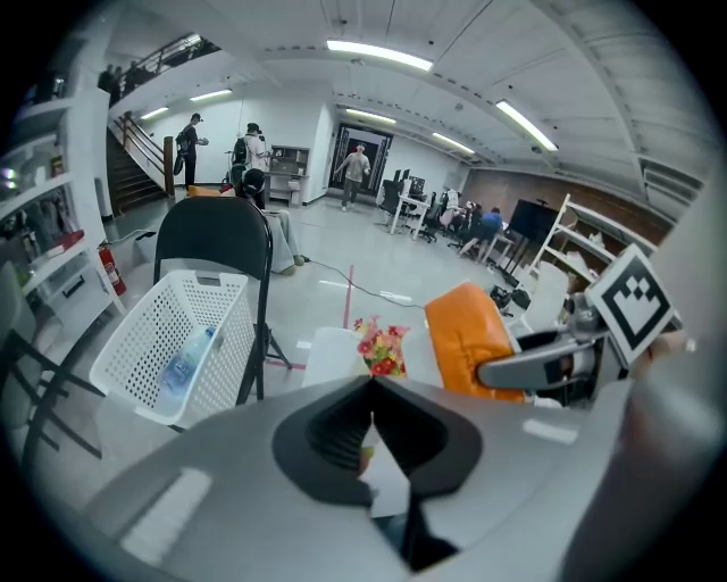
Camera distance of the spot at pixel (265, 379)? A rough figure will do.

Around 72cm.

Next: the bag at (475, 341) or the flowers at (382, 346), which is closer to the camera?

the bag

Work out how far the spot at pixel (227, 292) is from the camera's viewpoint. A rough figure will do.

The camera is 38cm from the spot at pixel (227, 292).

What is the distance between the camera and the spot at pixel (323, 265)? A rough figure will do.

The spot at pixel (323, 265) sits about 170cm away.

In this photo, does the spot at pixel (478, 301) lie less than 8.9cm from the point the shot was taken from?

no

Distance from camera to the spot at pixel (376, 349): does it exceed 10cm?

yes

